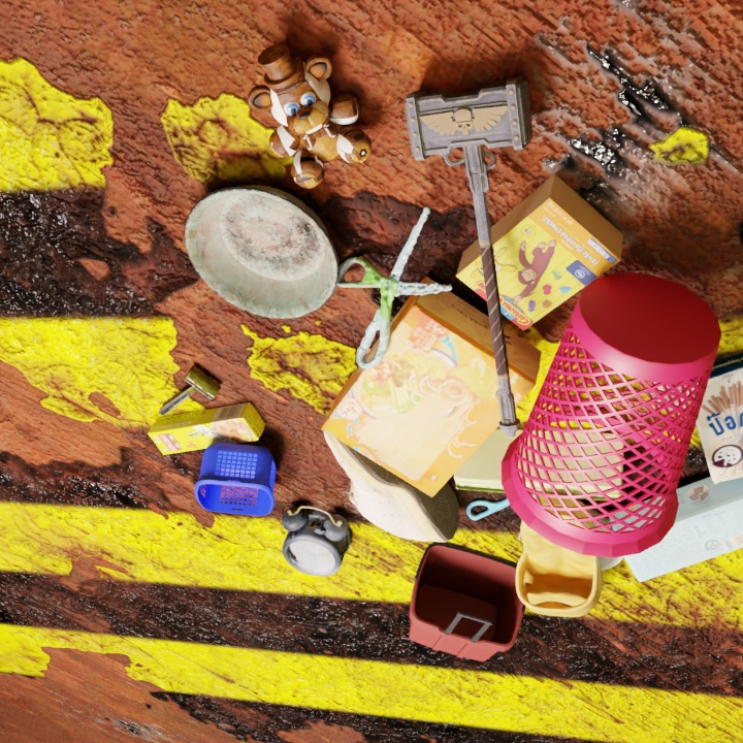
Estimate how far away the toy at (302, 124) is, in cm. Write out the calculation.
Opposite edges: (259, 55), (323, 179)
Real size across the line of sight ≈ 11.9 cm
Apparent size = √((323 − 259)² + (179 − 55)²) = 140 px
Focal length ≈ 950 px
Distance = focal length × real size ÷ apparent size = 950 × 11.9 ÷ 140 = 80.8 cm
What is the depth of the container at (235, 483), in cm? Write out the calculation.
Opposite edges: (196, 482), (274, 482)
Real size across the line of sight ≈ 9.7 cm
Apparent size = 274 − 196 = 78 px
Distance = focal length × real size ÷ apparent size = 950 × 9.7 ÷ 78 = 118.1 cm
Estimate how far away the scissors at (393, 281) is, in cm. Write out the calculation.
Opposite edges: (426, 207), (362, 368)
Real size across the line of sight ≈ 16.5 cm
Apparent size = √((426 − 362)² + (368 − 207)²) = 173 px
Distance = focal length × real size ÷ apparent size = 950 × 16.5 ÷ 173 = 90.6 cm
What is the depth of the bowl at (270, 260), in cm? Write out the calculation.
Opposite edges: (186, 251), (334, 251)
Real size across the line of sight ≈ 14.7 cm
Apparent size = 334 − 186 = 148 px
Distance = focal length × real size ÷ apparent size = 950 × 14.7 ÷ 148 = 94.4 cm
